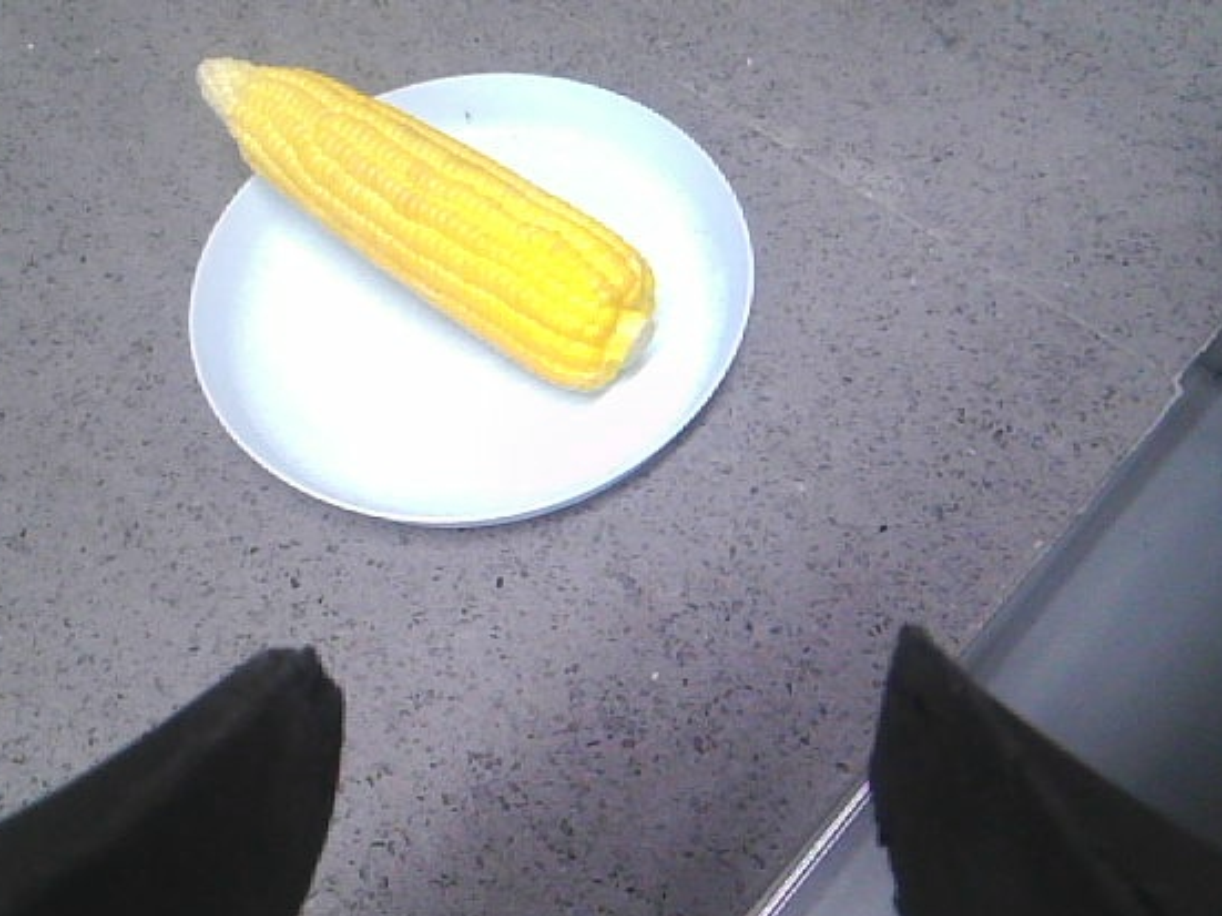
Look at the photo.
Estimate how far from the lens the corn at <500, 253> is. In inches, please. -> 12.6 in
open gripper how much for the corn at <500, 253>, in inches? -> 1.8 in
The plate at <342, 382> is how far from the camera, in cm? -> 35.6 cm
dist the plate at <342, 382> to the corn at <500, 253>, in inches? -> 2.9 in
